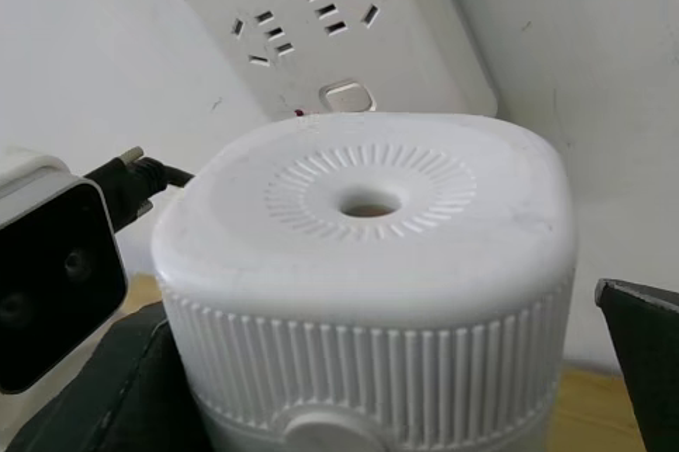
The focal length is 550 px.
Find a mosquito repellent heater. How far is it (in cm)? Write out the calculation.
Pixel: (366, 270)
Edges: (168, 313), (566, 325)
Span in the image = √((566 - 168)² + (325 - 313)²) = 398 px
Physical span ≈ 4.9 cm
Depth = focal length · physical span / span in the image = 550 · 4.9 / 398 = 6.8 cm
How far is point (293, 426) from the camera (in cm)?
6.6
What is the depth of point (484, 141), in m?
0.09
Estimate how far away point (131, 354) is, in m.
0.07
